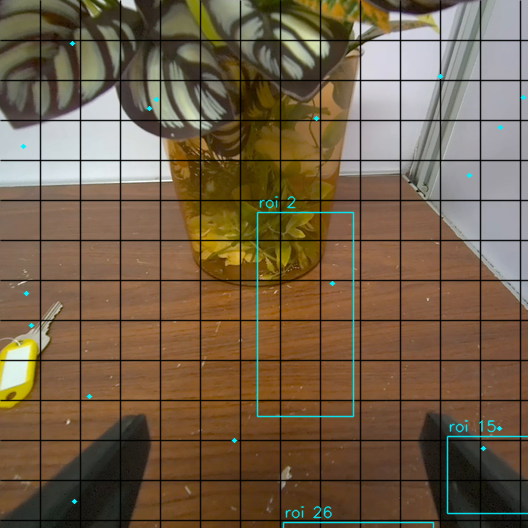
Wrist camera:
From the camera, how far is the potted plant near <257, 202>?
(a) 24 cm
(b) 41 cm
(a) 24 cm
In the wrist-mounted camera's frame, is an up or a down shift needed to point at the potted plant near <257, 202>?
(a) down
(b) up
(b) up
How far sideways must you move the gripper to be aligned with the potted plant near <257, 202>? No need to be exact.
left by 2 cm
